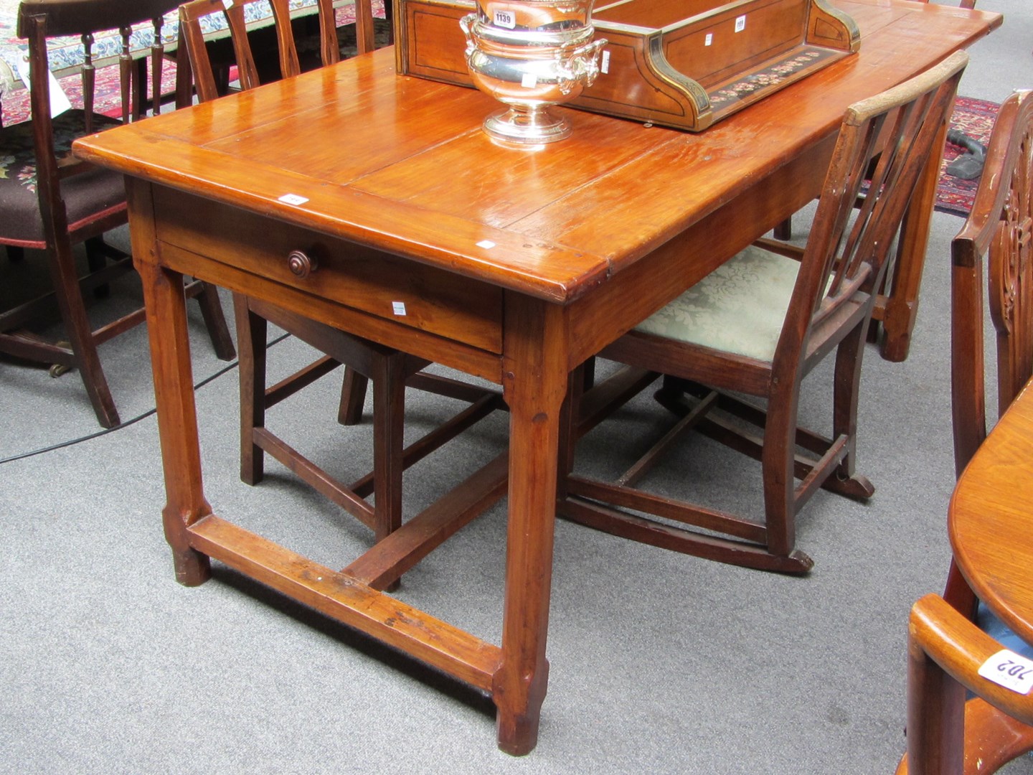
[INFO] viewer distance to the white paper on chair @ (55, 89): 3022 mm
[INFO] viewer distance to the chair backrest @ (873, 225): 2669 mm
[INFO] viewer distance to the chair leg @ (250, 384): 2917 mm
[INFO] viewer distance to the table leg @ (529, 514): 2297 mm
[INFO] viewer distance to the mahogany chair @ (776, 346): 2652 mm
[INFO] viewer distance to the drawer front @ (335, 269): 2305 mm
